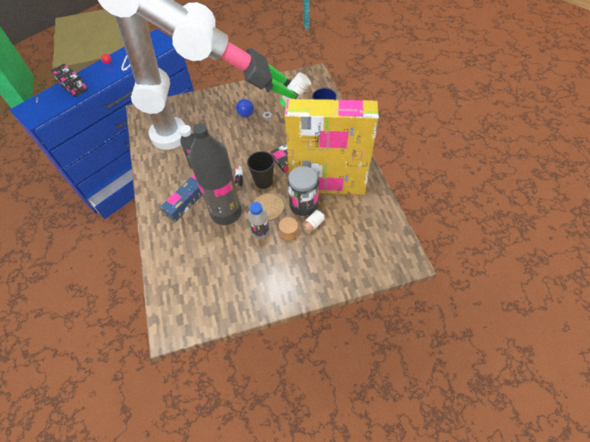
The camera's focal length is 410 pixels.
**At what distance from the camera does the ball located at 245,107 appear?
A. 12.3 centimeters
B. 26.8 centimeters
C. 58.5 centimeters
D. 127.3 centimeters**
D

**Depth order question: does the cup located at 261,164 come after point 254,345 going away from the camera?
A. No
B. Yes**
A

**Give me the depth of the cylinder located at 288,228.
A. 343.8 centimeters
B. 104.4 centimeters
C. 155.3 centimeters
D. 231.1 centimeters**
B

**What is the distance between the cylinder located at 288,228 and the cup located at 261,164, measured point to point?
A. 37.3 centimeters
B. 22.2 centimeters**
B

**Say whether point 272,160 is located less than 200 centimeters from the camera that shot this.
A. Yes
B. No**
A

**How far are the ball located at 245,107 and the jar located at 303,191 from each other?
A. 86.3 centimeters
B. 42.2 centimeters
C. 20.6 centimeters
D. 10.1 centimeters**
B

